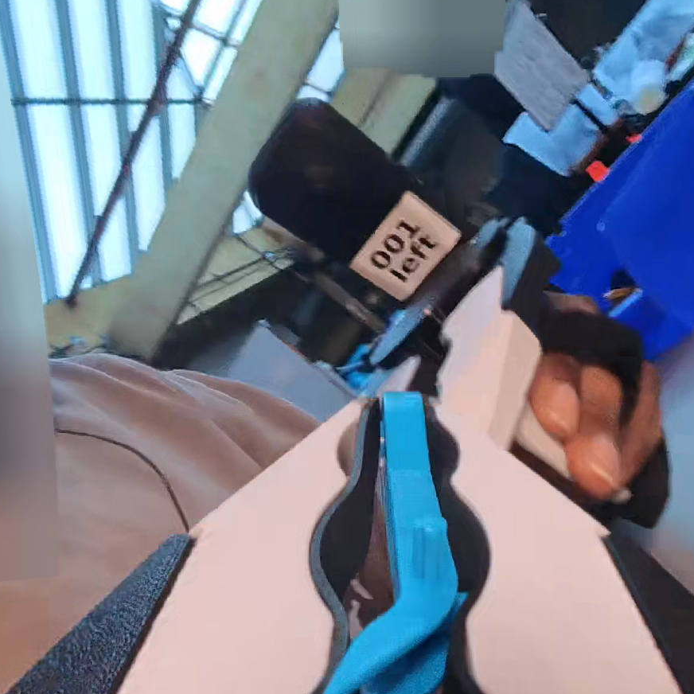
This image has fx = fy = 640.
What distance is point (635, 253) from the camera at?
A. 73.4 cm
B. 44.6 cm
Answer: B
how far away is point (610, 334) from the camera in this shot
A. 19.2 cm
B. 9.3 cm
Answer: A
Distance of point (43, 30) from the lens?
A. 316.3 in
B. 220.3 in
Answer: B
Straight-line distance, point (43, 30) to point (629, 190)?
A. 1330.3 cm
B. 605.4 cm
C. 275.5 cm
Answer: B
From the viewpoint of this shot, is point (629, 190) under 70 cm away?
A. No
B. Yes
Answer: B
